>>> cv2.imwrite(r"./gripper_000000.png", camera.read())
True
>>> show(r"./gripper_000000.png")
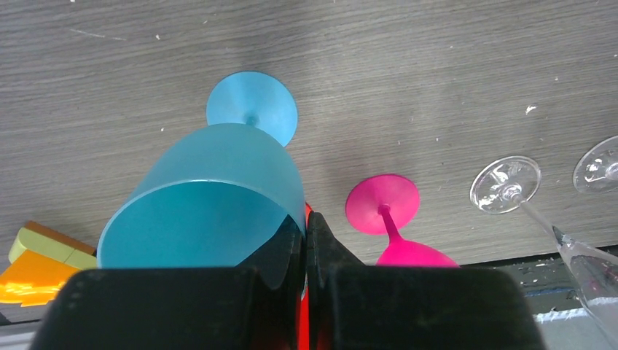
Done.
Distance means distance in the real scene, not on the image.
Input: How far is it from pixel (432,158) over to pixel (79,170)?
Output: 12.6 in
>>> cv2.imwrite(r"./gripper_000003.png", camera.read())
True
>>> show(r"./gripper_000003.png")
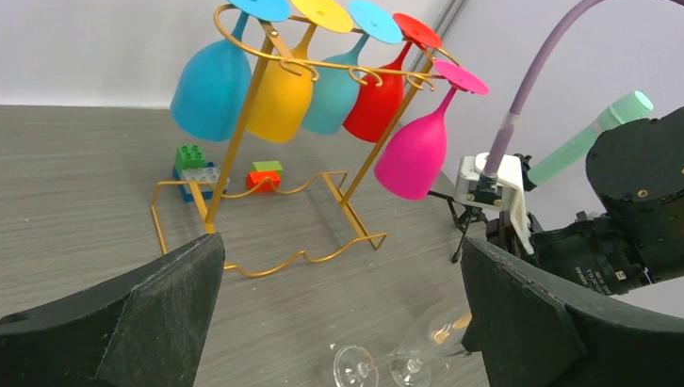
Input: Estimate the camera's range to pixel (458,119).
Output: 39.4 in
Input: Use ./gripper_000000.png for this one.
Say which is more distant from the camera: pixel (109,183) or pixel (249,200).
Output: pixel (109,183)
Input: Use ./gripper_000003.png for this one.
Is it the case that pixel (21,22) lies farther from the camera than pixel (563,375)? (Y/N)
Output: Y
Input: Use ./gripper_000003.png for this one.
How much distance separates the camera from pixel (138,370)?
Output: 3.5 in
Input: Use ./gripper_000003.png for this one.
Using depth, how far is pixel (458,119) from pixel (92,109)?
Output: 30.5 in
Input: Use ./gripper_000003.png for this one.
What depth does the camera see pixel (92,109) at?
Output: 26.5 in
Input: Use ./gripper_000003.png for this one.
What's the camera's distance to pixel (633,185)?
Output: 8.6 in
